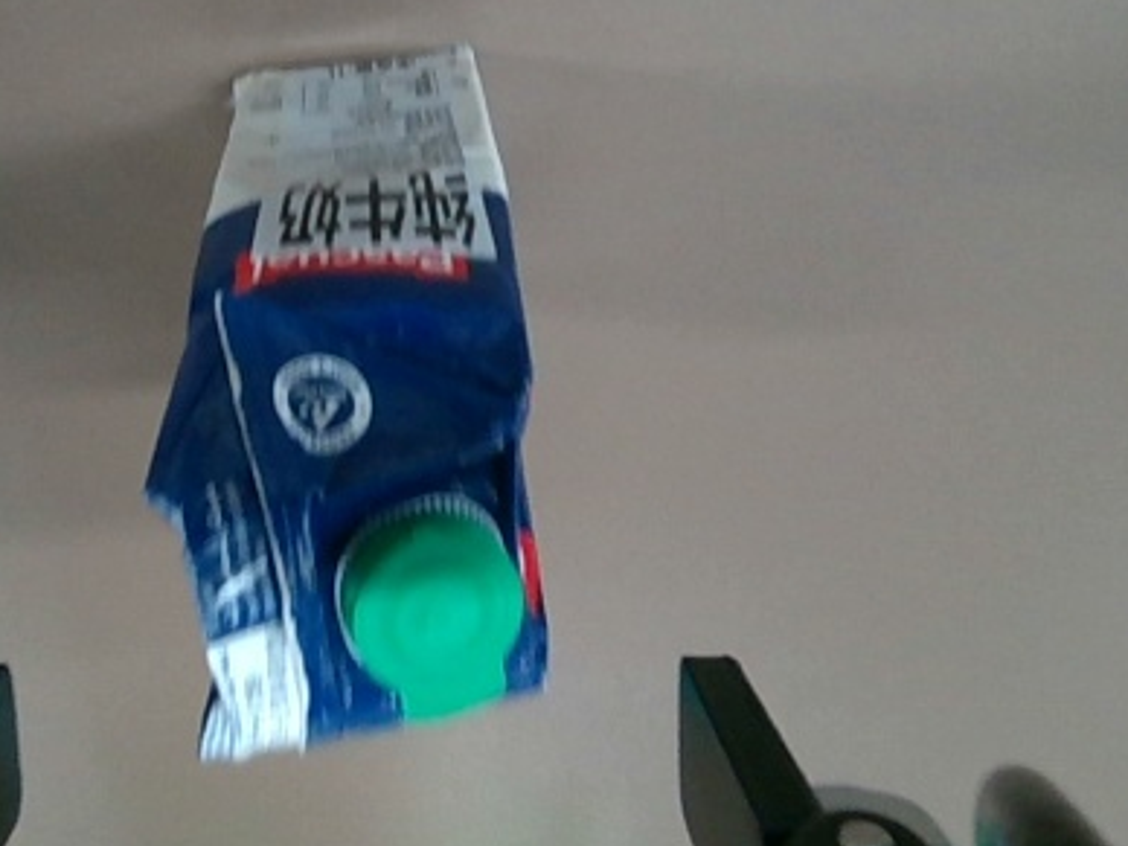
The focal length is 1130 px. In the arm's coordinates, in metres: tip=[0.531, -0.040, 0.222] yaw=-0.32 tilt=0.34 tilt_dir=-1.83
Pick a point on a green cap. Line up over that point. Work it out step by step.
Green cap: pixel (428, 611)
Spot straight below the gripper: (351, 581)
Error right in the image ≈ 0.013 m
Error up in the image ≈ -0.006 m
Image right, in the arm's axes = (cos(yaw), sin(yaw)) = (cos(-0.32), sin(-0.32)) = (0.949, -0.315)
Image up, in the arm's axes = (-sin(yaw), cos(yaw)) = (0.315, 0.949)
Move = error right × image right + error up × image up = 0.013 × (0.949, -0.315) + (-0.006) × (0.315, 0.949) = (0.010, -0.010) m
Goal = tip + move = (0.531, -0.040) + (0.010, -0.010) = (0.541, -0.050) m
Distance to move = √(0.010² + (-0.010)²) = 0.014 m
Already lined up (within 0.02 m)? 0.014 < 0.02, so yes
